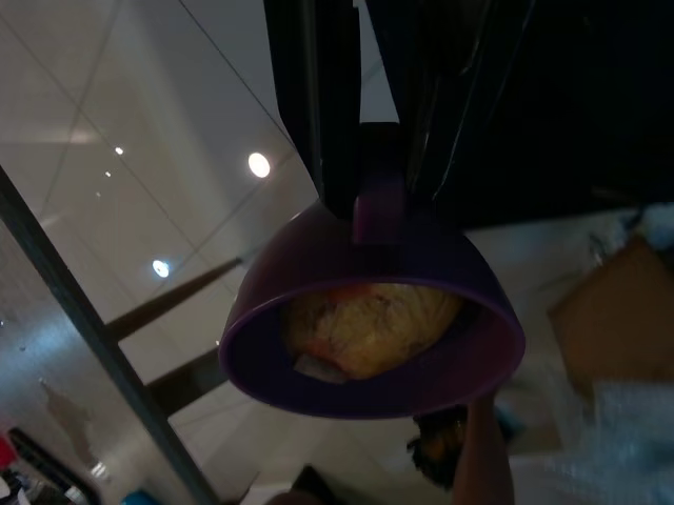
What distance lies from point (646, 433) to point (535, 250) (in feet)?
1.288

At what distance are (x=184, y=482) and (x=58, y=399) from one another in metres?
0.181

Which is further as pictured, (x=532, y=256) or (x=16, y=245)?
(x=532, y=256)

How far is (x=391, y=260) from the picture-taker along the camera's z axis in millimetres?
90

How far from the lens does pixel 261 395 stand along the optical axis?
6.40 inches

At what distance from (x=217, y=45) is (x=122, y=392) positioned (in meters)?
0.916

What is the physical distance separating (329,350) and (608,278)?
2.592 feet

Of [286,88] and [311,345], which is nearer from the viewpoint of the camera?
[286,88]

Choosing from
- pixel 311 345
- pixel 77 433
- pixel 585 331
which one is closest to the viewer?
pixel 311 345

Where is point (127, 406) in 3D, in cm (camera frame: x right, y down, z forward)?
(-17.2, 12.2, 34.1)

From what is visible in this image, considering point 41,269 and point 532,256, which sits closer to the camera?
point 41,269

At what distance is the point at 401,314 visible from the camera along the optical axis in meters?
0.140

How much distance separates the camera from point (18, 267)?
315mm

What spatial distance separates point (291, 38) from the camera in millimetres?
62

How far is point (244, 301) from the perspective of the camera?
0.389ft

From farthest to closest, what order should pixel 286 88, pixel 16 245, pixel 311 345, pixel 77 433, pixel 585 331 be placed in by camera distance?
pixel 585 331
pixel 77 433
pixel 16 245
pixel 311 345
pixel 286 88

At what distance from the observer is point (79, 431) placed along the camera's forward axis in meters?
0.463

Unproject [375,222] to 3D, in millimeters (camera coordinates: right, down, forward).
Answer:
(8, -7, 83)

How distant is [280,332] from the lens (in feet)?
0.529

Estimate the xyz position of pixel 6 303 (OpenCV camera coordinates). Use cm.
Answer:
(-29.0, 3.9, 36.3)

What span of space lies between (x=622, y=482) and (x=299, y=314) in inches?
26.37

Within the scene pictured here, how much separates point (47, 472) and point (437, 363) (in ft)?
2.224

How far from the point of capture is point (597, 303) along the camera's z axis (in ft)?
2.483
